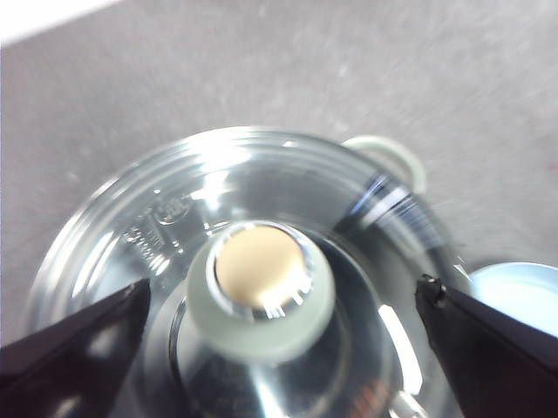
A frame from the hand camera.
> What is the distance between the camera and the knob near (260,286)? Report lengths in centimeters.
About 16.9 centimeters.
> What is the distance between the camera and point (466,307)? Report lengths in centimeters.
About 10.5 centimeters.
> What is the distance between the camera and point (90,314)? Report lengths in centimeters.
About 10.2 centimeters.
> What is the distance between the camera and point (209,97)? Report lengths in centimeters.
About 47.4 centimeters.
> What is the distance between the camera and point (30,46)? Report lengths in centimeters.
About 50.1 centimeters.
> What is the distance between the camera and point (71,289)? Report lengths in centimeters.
About 22.1 centimeters.
